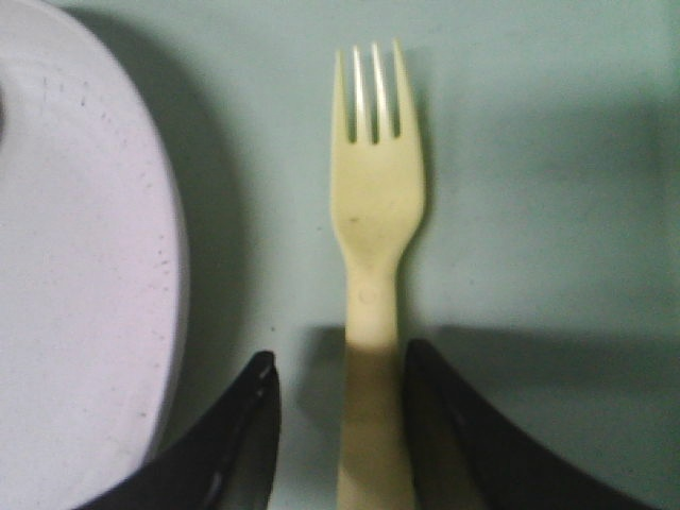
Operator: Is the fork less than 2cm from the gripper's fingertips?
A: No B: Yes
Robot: A
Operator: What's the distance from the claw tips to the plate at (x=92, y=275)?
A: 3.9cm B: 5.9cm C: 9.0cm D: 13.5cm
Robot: C
